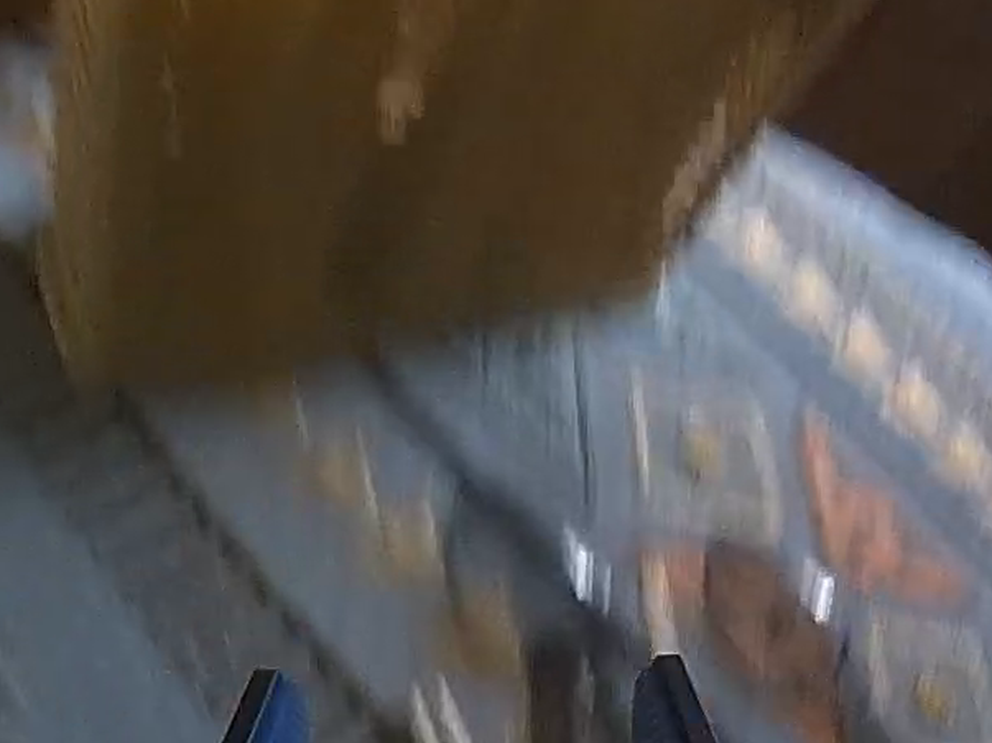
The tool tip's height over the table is 86 mm.
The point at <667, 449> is 0 mm above the table.
